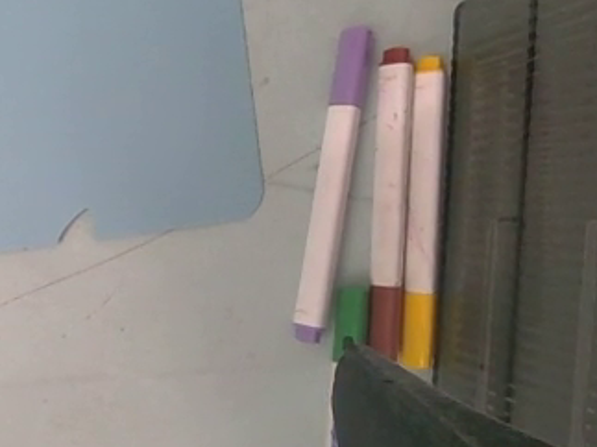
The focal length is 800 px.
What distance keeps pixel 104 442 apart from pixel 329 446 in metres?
0.091

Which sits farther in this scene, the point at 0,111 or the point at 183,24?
the point at 183,24

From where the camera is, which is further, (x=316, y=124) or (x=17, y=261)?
(x=316, y=124)

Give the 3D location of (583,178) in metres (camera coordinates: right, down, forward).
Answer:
(0.081, -0.013, 0.255)

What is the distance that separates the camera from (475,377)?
0.302m

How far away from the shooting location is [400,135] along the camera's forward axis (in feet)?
1.069

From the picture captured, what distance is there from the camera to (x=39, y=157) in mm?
288

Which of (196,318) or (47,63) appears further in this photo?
(196,318)

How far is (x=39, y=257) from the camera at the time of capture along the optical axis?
28.8 cm

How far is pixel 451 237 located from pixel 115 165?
13.4 cm

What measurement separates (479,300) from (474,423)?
0.661 feet

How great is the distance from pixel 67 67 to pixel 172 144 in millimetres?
49

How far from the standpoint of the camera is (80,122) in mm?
293

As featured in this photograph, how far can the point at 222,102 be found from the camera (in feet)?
1.021

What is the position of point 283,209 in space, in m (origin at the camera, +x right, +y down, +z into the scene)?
(-0.007, -0.005, 0.320)

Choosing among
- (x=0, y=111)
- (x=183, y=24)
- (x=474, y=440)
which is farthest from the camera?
(x=183, y=24)

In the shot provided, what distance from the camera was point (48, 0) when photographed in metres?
0.288

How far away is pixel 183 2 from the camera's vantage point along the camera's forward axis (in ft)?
1.003

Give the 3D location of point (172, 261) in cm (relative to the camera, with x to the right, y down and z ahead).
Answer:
(-4.9, 1.5, 30.6)

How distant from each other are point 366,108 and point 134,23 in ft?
0.321

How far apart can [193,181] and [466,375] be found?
12.5 cm

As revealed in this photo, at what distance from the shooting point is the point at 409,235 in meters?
0.332

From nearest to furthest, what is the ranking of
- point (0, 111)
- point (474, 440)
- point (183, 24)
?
point (474, 440) < point (0, 111) < point (183, 24)
